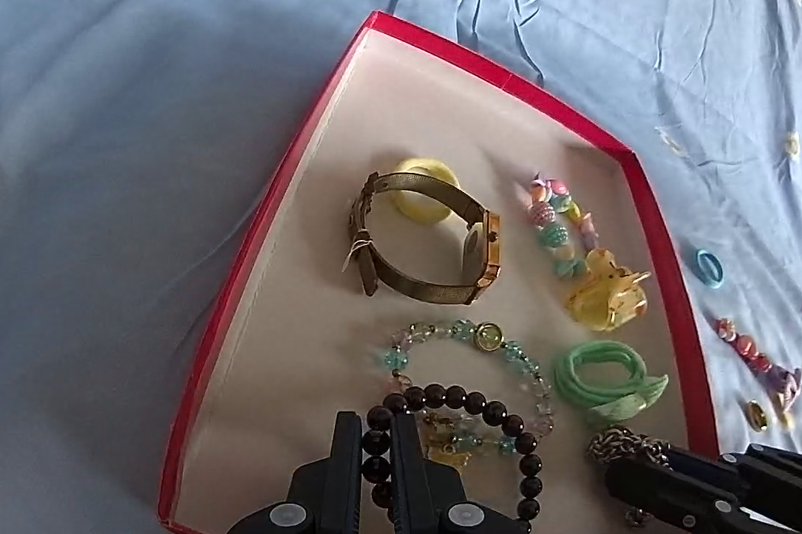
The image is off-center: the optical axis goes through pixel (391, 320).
Query: pos of the watch relative to cam, x right, y down, z forward, in centimetres
Result: (4.2, -2.5, 17.2)
